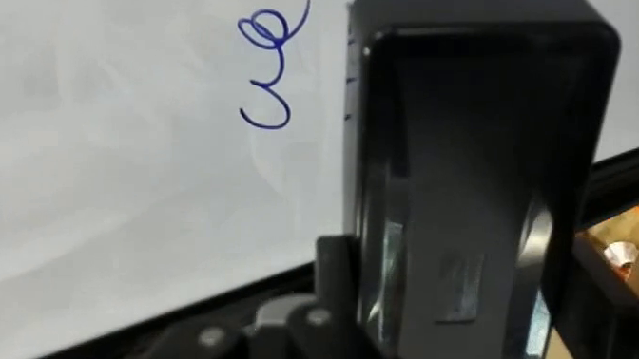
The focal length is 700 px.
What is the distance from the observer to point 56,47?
0.850 ft

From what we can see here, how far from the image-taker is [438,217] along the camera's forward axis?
0.463 ft

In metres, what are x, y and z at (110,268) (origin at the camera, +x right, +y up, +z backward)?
(-0.091, -0.039, -0.305)

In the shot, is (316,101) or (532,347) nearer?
(532,347)

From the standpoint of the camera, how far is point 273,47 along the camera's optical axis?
317mm

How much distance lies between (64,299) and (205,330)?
20.2cm

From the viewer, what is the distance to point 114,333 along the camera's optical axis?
31.7 cm

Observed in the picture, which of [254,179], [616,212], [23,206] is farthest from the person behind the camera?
[616,212]

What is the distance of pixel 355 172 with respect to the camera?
0.449ft

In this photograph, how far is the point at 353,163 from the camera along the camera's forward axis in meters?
0.14

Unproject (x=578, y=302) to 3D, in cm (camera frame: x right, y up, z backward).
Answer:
(5.5, -2.6, -14.7)

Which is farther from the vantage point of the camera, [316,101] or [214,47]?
[316,101]

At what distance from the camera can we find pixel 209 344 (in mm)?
113

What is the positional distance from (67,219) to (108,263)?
30 mm

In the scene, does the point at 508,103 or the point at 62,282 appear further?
the point at 62,282

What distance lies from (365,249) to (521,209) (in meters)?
0.03

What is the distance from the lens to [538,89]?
12.8 cm

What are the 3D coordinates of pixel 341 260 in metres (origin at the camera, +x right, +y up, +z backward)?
(0.005, -0.017, -0.148)

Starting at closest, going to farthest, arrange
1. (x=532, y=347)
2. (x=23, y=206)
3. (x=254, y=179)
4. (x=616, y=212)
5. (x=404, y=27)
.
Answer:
(x=404, y=27), (x=532, y=347), (x=23, y=206), (x=254, y=179), (x=616, y=212)

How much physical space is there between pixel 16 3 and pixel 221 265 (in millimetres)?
153

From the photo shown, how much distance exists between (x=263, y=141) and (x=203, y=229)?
5.0 centimetres

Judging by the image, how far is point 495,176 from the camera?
13.7cm
